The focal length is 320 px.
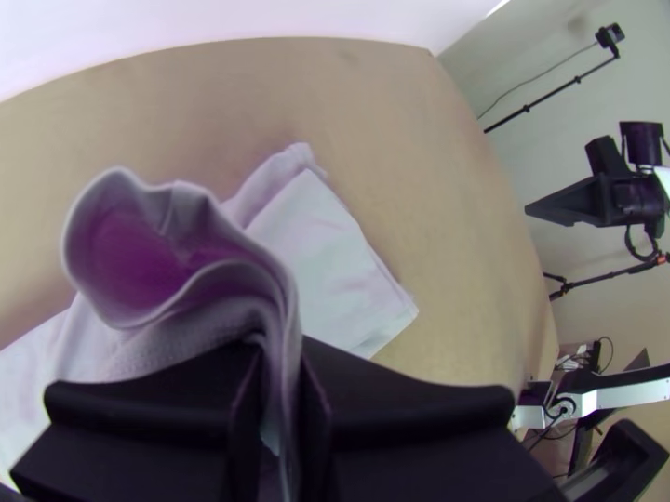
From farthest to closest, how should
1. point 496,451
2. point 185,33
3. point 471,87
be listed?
point 471,87, point 185,33, point 496,451

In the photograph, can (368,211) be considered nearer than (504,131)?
Yes

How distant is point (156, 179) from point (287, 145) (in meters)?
0.128

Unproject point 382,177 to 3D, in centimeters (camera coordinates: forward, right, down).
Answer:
(35.9, 5.6, -8.4)

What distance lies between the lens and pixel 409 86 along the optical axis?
1.520 ft

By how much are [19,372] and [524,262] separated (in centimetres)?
73.8

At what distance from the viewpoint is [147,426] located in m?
0.034

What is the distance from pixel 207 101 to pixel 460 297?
0.369 metres

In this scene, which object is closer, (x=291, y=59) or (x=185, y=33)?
(x=185, y=33)

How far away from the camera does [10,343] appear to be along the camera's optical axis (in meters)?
0.125

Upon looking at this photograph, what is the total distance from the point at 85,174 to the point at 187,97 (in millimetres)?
117

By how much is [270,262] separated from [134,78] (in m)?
0.251

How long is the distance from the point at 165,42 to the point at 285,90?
14.0 centimetres

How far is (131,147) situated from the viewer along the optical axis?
0.679ft

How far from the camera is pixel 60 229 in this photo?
0.164 metres

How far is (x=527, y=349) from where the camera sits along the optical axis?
512 millimetres

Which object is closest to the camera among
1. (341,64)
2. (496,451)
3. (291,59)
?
(496,451)

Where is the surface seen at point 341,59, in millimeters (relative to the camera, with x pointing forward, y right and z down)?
(381, 18, -258)

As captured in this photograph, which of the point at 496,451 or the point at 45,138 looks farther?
the point at 45,138

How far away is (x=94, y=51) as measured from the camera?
190mm

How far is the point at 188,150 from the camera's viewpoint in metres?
0.235

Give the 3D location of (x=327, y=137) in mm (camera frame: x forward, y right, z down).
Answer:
(325, -6, -120)

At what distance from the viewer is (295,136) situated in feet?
0.990
